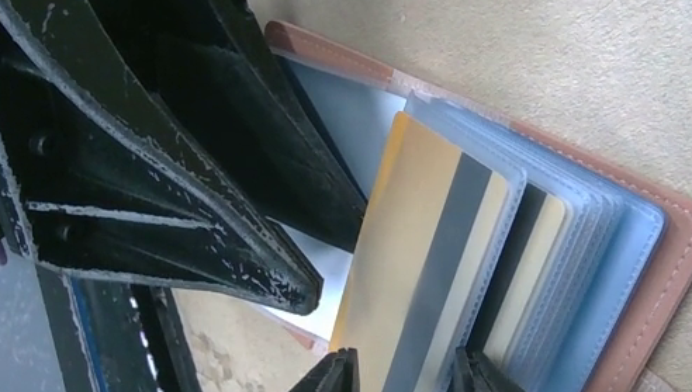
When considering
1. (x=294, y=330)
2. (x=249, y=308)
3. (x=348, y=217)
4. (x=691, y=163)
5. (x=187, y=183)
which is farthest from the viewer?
(x=249, y=308)

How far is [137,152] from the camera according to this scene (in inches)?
5.95

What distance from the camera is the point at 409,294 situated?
156mm

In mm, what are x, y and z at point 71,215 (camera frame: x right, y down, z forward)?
(-77, 6, 182)

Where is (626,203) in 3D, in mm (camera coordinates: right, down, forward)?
(64, 1, 132)

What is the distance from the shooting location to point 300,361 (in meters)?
0.24

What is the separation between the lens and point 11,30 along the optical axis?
5.20 inches

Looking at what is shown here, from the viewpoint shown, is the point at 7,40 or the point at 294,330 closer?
the point at 7,40

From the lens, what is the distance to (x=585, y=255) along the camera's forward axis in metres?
0.13

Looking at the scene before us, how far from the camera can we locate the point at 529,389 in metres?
0.14

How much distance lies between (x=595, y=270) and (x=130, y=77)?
0.12 meters

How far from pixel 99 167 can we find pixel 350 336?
3.28 inches

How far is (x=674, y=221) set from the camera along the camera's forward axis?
132 millimetres

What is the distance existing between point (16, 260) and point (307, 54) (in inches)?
13.09

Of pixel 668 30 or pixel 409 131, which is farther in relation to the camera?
pixel 409 131

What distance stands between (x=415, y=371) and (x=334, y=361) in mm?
35

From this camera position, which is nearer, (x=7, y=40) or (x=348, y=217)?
(x=7, y=40)

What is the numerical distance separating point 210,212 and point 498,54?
0.09m

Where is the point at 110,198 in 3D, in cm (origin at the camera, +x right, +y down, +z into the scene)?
(-6.2, 0.1, 17.0)

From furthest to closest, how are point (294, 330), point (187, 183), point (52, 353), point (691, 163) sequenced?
point (52, 353), point (294, 330), point (187, 183), point (691, 163)

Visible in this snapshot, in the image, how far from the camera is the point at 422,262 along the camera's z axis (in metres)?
0.15

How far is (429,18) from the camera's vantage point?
18.3 centimetres

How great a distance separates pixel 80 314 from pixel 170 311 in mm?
94
